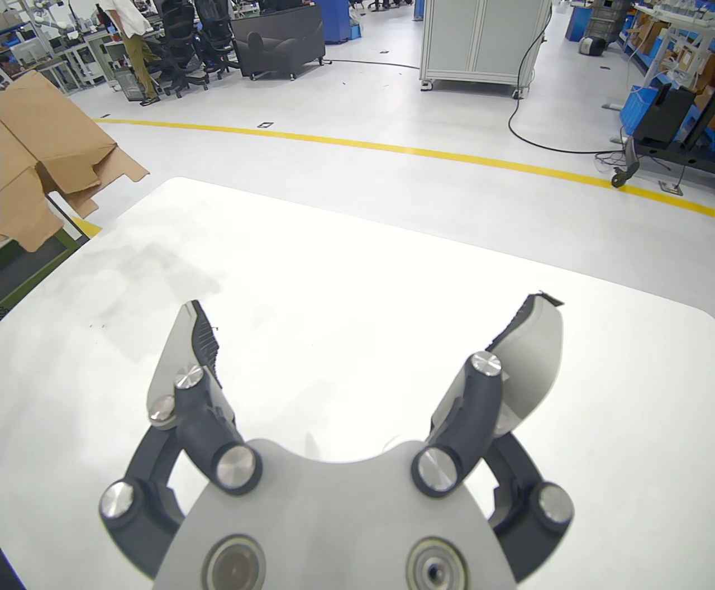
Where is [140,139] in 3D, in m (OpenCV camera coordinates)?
(-1.829, -1.297, 2.355)

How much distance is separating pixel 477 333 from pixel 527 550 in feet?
0.964

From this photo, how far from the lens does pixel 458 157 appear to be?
1.713 meters

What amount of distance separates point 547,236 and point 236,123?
253.5 centimetres

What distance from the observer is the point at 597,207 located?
4.274ft

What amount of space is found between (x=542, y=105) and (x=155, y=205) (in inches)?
117.84

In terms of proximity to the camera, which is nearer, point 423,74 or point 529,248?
point 529,248

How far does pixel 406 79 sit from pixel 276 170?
79.10 inches

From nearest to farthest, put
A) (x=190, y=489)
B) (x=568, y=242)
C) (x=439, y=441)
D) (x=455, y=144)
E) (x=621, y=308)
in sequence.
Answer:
(x=439, y=441), (x=190, y=489), (x=621, y=308), (x=568, y=242), (x=455, y=144)

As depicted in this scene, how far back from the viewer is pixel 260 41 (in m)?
2.636

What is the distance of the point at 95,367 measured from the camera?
0.351m

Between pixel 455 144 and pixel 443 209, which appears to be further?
pixel 455 144

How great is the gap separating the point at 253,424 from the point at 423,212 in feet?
4.383

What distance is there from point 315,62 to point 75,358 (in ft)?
13.829

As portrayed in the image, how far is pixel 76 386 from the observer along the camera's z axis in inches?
13.20

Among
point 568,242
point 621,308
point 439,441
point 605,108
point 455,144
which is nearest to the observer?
point 439,441

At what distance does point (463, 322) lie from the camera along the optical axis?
1.081ft

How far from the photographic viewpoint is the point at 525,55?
2045 mm

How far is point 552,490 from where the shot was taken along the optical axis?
2.43 inches

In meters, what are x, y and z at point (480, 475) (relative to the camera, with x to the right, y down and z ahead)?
(0.125, 0.176, 0.231)

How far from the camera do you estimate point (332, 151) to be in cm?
188.7

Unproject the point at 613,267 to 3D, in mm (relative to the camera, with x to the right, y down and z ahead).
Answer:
(1176, -65, 1066)
